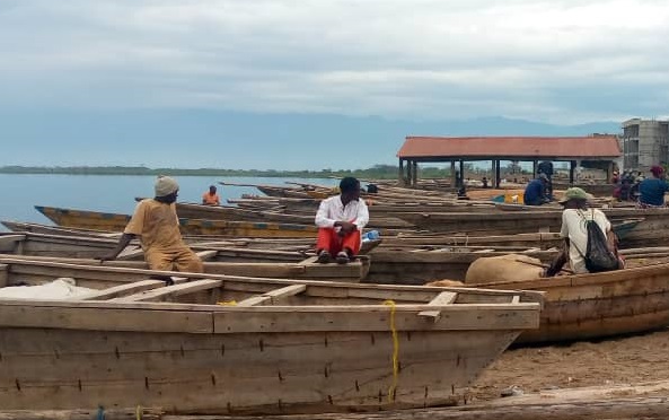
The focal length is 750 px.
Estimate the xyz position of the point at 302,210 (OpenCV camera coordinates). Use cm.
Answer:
(-72, 1, 1717)

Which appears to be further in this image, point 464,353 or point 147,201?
point 147,201

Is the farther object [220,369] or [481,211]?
[481,211]

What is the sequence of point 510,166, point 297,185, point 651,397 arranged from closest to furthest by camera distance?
point 651,397 < point 297,185 < point 510,166

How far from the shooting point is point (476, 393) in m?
5.48

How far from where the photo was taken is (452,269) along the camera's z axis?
8188 mm

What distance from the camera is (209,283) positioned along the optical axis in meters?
5.48

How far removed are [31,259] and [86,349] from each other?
2.25m

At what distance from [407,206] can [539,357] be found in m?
8.95

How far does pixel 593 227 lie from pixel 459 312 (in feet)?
9.86

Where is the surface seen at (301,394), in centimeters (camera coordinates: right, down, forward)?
(-20, 113, 458)

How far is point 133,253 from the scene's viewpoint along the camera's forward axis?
7708 mm

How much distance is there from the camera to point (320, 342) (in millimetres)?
4501

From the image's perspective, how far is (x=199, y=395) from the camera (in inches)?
180

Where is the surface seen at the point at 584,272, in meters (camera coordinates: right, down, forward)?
(2.39, 0.60, 7.03)

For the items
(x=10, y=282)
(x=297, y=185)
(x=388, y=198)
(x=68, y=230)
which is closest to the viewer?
(x=10, y=282)

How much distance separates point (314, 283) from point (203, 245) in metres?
3.45

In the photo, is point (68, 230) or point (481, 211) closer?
point (68, 230)

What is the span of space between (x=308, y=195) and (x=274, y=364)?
17390 mm

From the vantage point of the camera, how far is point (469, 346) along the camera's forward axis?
4592 mm

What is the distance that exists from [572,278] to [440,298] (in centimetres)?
227

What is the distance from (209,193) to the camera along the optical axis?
19.2 meters

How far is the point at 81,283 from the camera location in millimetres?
6093
